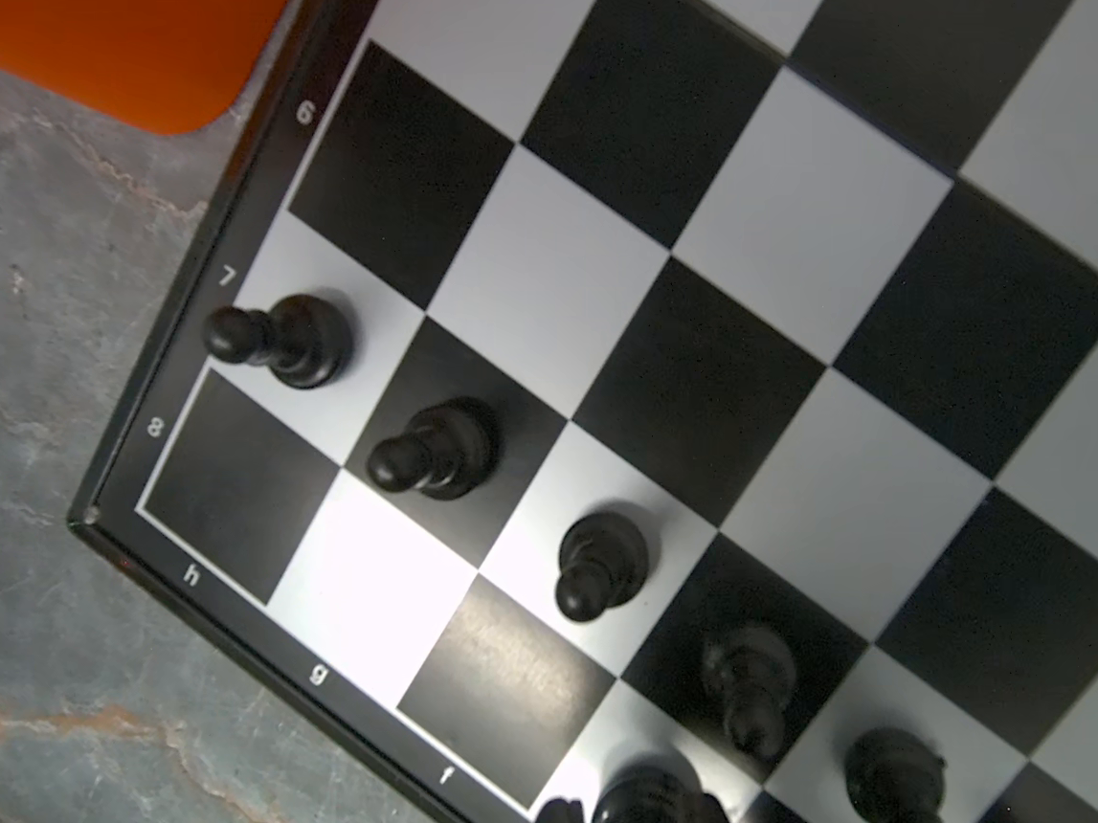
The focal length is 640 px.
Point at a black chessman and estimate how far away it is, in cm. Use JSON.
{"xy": [299, 337], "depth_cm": 10.9}
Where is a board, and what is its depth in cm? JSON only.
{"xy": [982, 250], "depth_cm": 10.0}
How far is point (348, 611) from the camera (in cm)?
12.3
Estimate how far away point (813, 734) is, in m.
0.11
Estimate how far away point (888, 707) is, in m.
0.11
